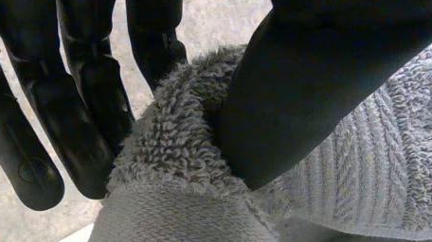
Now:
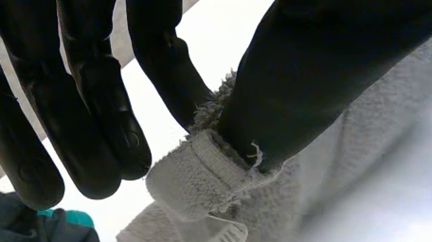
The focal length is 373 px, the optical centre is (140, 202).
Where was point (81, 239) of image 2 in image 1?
out of view
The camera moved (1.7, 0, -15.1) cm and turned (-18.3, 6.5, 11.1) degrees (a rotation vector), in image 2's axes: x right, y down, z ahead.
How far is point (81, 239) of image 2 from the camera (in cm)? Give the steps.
Same point in image 1: out of view, so can't triangulate
Estimated depth ≈ 37.8 cm
